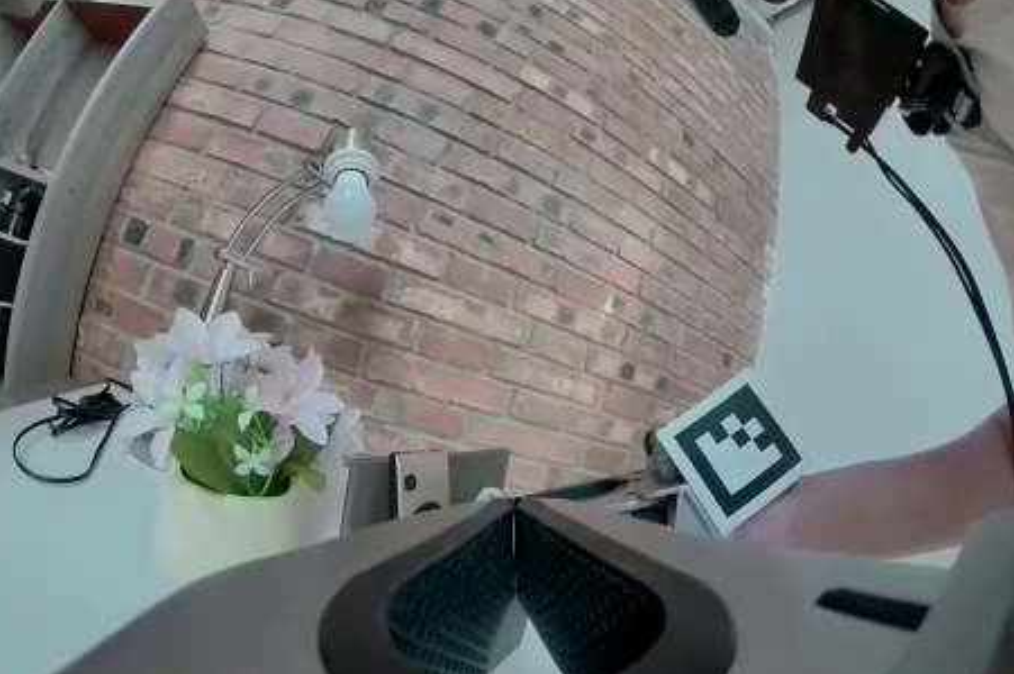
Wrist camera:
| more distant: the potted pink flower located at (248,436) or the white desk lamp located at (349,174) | the white desk lamp |
